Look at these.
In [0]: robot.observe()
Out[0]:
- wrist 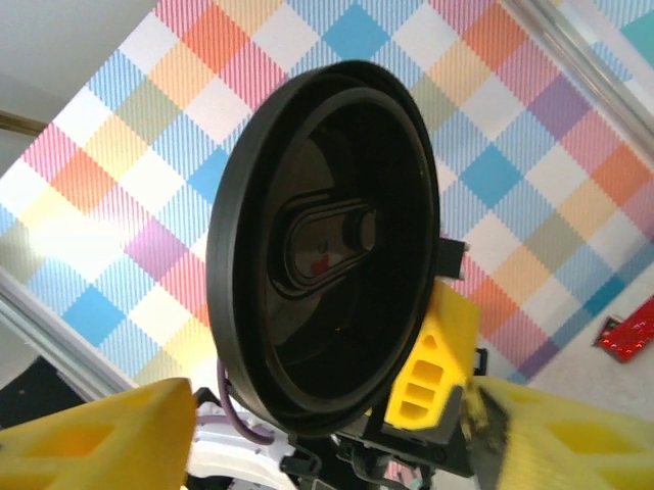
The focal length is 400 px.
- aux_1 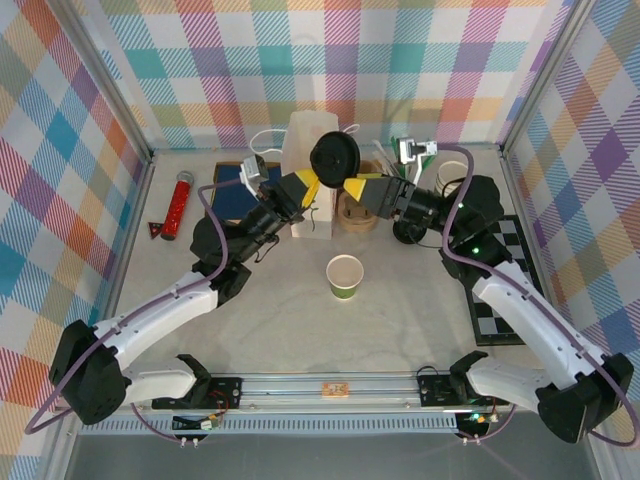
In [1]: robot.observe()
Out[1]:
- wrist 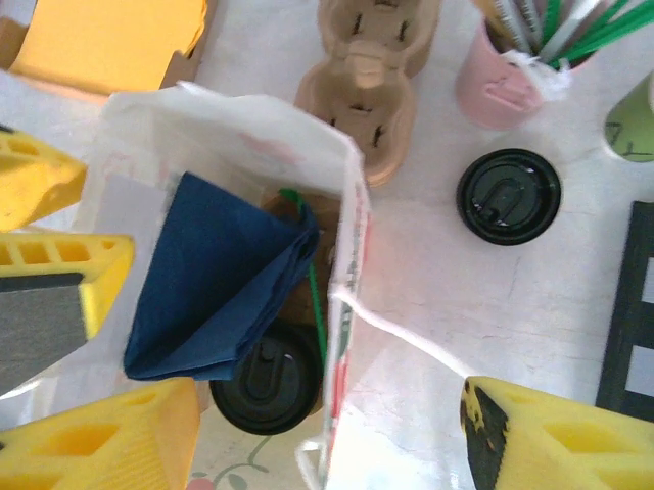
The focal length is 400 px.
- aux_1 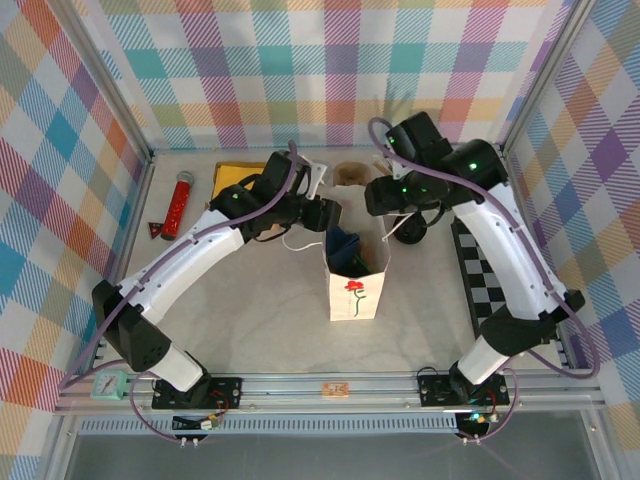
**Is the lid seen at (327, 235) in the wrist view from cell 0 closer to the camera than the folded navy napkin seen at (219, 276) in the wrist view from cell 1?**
yes

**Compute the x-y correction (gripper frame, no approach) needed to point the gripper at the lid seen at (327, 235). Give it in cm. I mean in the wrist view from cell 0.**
left: 0.0 cm; up: 2.7 cm

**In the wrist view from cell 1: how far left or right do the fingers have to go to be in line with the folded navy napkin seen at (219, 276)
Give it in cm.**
left: 7.3 cm

